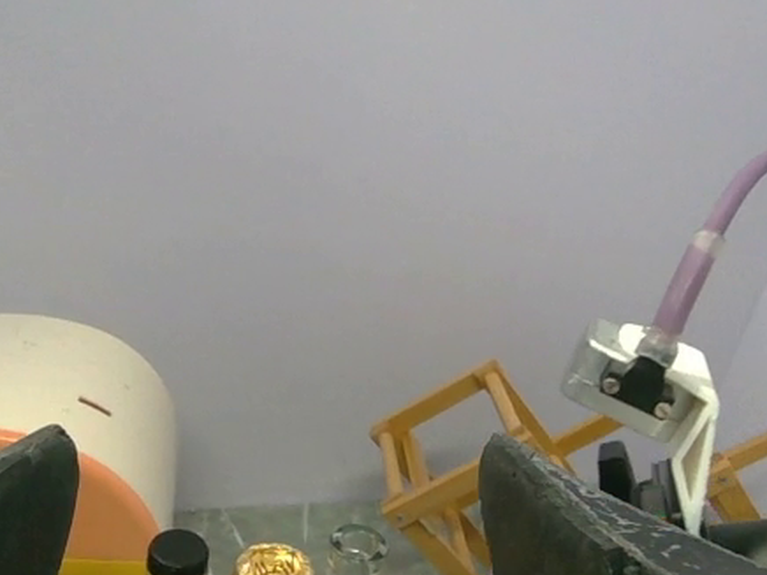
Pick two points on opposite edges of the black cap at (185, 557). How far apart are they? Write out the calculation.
Physical size ~ 2.7 cm
Edges: (148, 557), (208, 557)
Size in pixels = 208 - 148 = 60 px
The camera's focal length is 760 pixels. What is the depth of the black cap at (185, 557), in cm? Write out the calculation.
Depth = focal length * physical size / size in pixels = 760 * 2.7 / 60 = 34.2 cm
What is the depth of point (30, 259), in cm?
61.6
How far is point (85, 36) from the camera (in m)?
0.552
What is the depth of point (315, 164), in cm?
64.9
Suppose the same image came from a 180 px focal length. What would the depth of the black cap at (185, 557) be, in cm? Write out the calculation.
Depth = focal length * physical size / size in pixels = 180 * 2.7 / 60 = 8.1 cm
